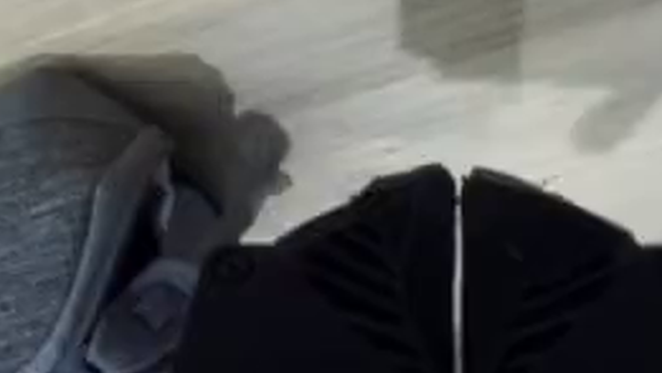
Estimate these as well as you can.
(1) Say the depth of the spot at pixel (617, 158). A rough figure will do.
Solution: 253 millimeters.
(2) Estimate how far from the lens the spot at pixel (44, 52) is. A rough figure will do.
Solution: 267 millimeters.
(3) Given the spot at pixel (292, 171) and the spot at pixel (79, 148), return the one closer to the camera.
Solution: The spot at pixel (79, 148).
(4) How far is the spot at pixel (455, 69) from where the picture was taken? A rough figure will do.
Solution: 244 millimeters.
